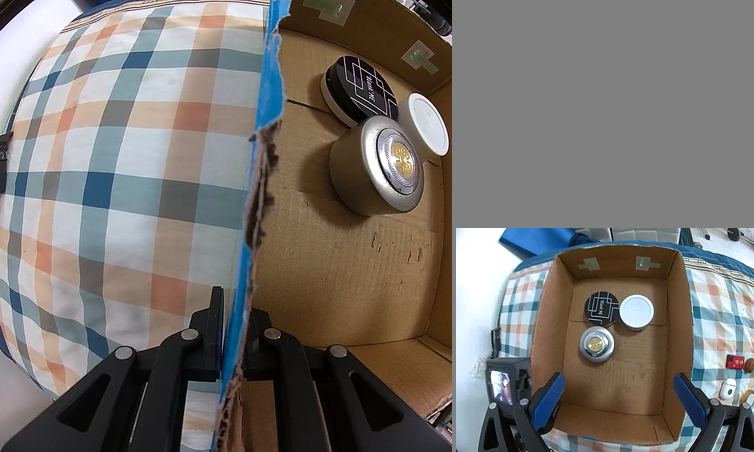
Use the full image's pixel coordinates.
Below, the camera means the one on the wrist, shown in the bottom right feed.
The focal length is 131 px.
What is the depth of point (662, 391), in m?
0.26
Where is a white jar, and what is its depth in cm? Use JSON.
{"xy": [636, 312], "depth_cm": 25.3}
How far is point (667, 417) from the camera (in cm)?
21.6
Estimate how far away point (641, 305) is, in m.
0.25
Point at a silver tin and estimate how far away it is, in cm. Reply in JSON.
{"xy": [597, 345], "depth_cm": 23.9}
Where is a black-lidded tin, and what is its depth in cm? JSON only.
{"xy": [601, 309], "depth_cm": 27.3}
